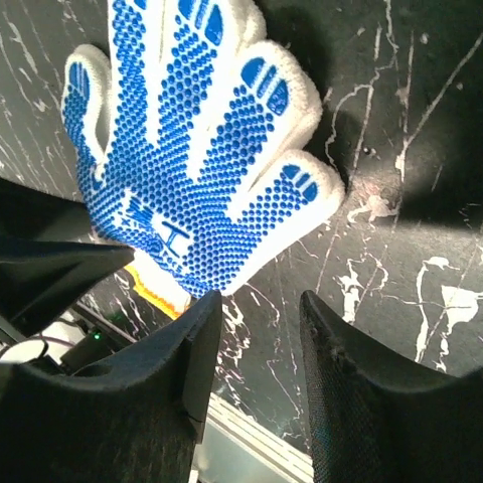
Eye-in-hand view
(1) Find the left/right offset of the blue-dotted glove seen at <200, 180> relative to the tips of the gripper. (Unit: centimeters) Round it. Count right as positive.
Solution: -3
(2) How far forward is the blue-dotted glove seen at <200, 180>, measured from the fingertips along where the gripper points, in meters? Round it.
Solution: 0.06
